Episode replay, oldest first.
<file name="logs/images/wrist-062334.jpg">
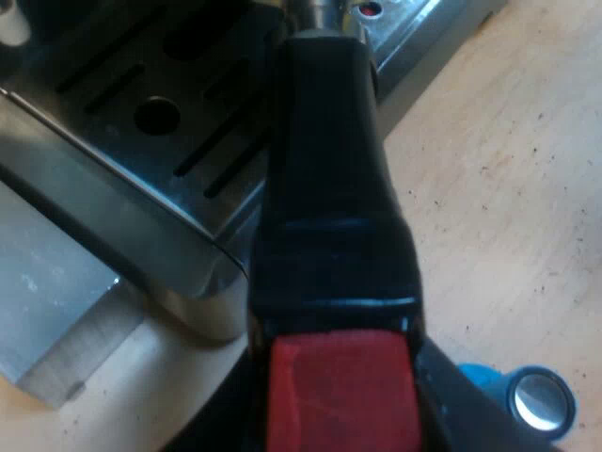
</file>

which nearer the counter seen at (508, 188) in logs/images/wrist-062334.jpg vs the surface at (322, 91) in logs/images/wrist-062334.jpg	the surface at (322, 91) in logs/images/wrist-062334.jpg
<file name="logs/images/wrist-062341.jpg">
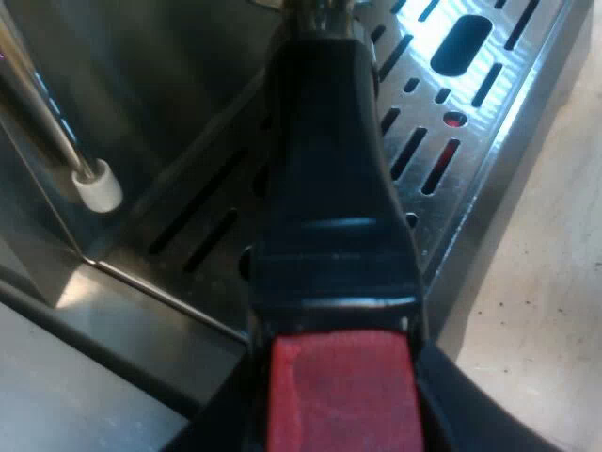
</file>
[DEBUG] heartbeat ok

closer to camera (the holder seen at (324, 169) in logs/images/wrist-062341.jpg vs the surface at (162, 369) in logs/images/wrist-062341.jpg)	the holder seen at (324, 169) in logs/images/wrist-062341.jpg
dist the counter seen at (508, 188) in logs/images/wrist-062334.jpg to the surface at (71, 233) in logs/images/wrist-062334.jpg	21.9 cm
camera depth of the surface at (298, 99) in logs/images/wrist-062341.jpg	11.7 cm
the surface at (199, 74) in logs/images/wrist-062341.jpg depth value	23.5 cm
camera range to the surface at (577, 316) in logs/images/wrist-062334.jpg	28.0 cm
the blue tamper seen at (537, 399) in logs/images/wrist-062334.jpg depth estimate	19.5 cm
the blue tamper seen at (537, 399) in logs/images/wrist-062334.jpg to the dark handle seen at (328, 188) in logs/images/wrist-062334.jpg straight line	13.6 cm
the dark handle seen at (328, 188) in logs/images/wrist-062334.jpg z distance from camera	10.1 cm
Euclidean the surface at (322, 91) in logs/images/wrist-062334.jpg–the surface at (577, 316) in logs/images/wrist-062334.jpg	21.7 cm
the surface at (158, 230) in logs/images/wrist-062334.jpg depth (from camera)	22.2 cm
